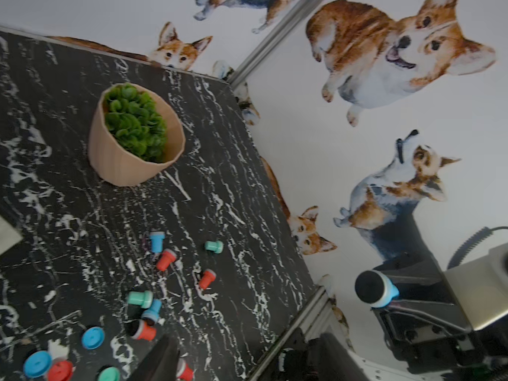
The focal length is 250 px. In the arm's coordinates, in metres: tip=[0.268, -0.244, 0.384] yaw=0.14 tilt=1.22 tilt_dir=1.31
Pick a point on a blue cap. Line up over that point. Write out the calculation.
Blue cap: pixel (38, 364)
Going straight down, the gripper lands at: (36, 369)
Gap right in the picture ~ 0.000 m
Gap up in the picture ~ 0.006 m
Picture right, in the arm's axes = (cos(yaw), sin(yaw)) = (cos(0.14), sin(0.14)) = (0.990, 0.140)
Picture up, in the arm's axes = (-sin(yaw), cos(yaw)) = (-0.140, 0.990)
Move = gap right * picture right + gap up * picture up = 0.000 * (0.990, 0.140) + 0.006 * (-0.140, 0.990) = (-0.001, 0.006) m
New position = tip + move = (0.268, -0.244) + (-0.001, 0.006) = (0.267, -0.238) m
Distance to move = sqrt((-0.001)**2 + 0.006**2) = 0.006 m
Lined up before moving (within 0.02 m)? 0.006 < 0.02, so yes
